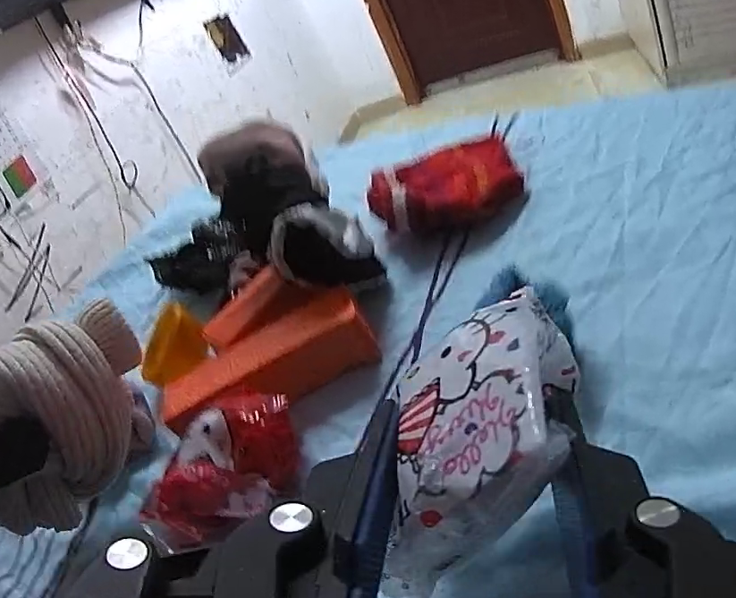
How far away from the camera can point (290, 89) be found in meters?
2.207

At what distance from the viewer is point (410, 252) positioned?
26.4cm

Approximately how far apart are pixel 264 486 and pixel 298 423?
4.4 cm

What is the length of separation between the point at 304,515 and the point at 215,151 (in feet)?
0.642

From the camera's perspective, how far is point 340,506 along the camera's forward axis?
89mm

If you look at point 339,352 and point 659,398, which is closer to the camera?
point 659,398

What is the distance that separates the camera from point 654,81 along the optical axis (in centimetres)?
190.4

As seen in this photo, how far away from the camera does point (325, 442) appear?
193 millimetres

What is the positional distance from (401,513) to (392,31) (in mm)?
2740

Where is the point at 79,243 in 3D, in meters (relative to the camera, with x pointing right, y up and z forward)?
(-0.671, 0.116, 1.137)

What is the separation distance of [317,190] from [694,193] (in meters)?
0.169

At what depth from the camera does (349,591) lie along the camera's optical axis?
7.4 cm

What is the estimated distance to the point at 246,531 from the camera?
0.266ft

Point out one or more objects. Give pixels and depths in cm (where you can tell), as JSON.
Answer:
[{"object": "white cartoon-print bag", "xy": [477, 419], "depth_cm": 9.5}, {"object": "red packet", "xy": [446, 186], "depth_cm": 26.1}, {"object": "orange box", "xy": [282, 346], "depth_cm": 20.8}, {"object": "red snack wrapper", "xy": [226, 463], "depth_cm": 16.9}, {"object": "blue cloth ball", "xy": [555, 306]}]

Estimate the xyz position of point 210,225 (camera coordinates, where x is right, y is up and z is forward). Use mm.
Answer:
(-94, 42, 314)

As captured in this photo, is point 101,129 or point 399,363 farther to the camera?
point 101,129

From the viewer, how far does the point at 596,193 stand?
0.241m

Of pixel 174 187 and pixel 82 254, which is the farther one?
pixel 174 187
